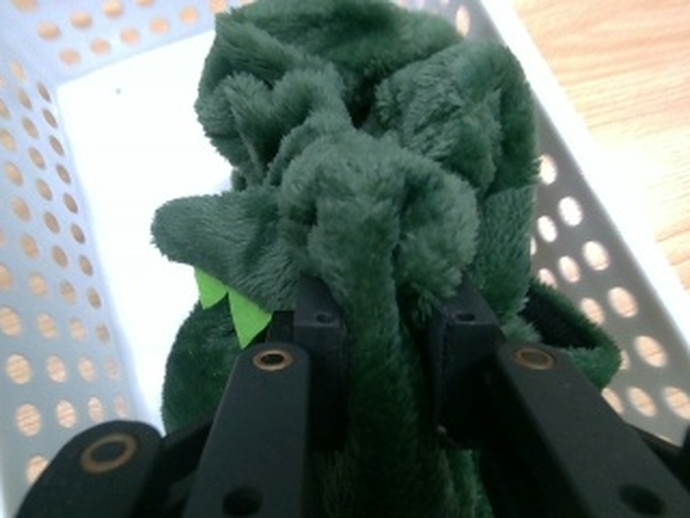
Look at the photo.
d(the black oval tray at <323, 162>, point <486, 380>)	not in the image
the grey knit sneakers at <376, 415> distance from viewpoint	not in frame
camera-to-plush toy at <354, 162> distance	3.3 inches
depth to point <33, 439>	4.7 inches
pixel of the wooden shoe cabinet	no wooden shoe cabinet visible
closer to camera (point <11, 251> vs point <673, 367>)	point <673, 367>
